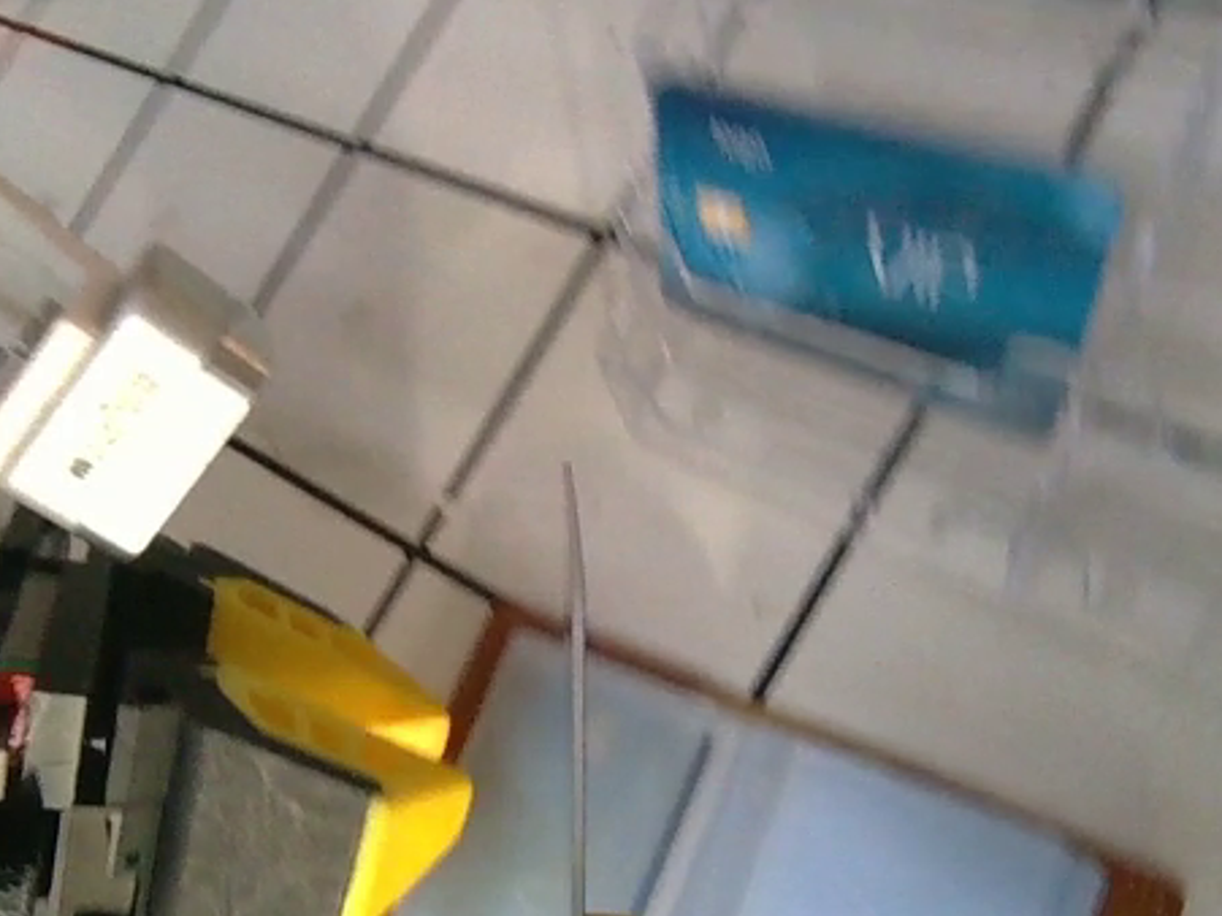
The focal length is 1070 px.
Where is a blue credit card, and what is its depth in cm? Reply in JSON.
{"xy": [816, 229], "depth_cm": 20.3}
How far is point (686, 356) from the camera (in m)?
0.269
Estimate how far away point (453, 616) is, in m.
0.277
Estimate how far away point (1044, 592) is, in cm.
22.1
